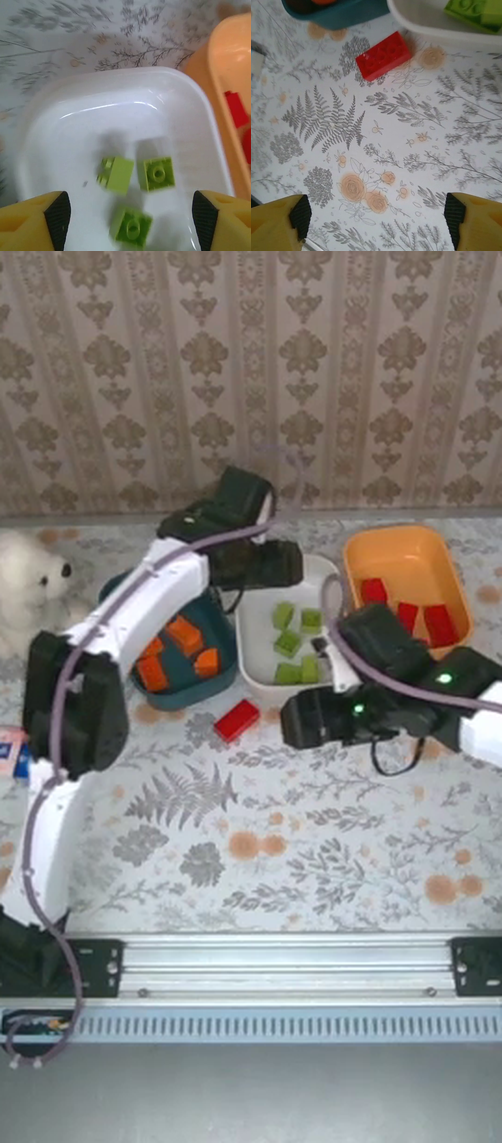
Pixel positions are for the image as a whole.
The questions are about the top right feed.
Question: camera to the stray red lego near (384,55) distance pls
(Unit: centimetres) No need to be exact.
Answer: 25

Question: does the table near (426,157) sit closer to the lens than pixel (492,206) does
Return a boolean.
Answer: false

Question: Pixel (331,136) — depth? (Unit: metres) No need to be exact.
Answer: 0.31

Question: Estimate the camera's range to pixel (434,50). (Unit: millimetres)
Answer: 247

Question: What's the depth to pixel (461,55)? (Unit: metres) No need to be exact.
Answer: 0.23

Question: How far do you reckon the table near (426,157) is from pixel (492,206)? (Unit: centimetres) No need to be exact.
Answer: 18

